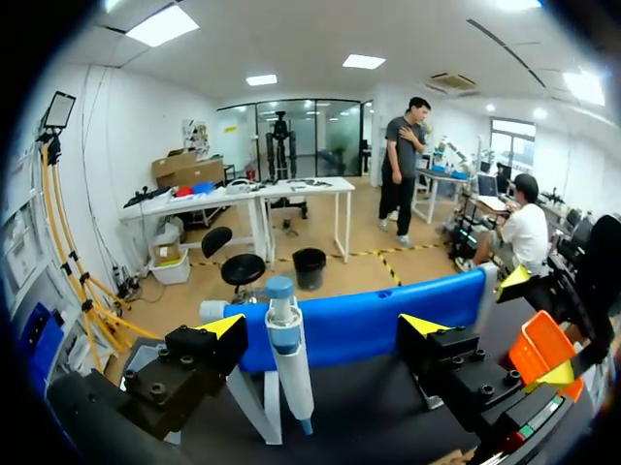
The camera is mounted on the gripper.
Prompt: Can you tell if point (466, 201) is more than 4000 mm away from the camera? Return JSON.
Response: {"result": false}

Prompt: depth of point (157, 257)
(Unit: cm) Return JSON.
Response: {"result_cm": 152.0}

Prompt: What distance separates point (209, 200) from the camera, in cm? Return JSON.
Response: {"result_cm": 149.7}

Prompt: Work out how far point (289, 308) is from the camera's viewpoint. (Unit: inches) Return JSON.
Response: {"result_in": 4.7}

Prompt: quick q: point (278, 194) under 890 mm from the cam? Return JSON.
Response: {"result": false}

